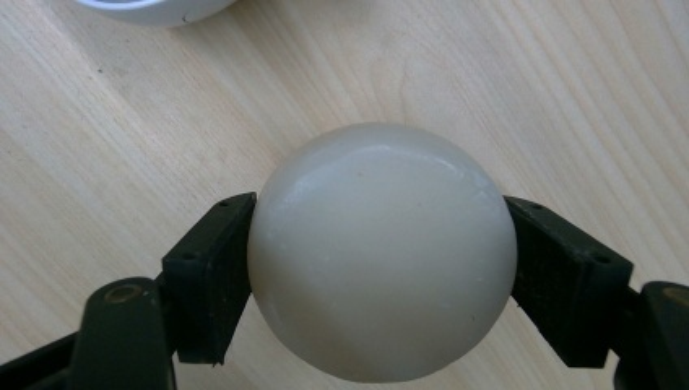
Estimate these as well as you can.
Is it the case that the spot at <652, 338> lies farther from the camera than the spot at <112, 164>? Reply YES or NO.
NO
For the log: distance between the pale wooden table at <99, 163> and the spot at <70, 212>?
Approximately 2.5 cm
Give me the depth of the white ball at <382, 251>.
Approximately 7.8 cm
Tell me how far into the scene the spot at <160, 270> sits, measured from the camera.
Approximately 15.7 cm
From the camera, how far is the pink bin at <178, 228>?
I can't answer that: there isn't a pink bin in the photo.
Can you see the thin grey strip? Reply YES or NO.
NO
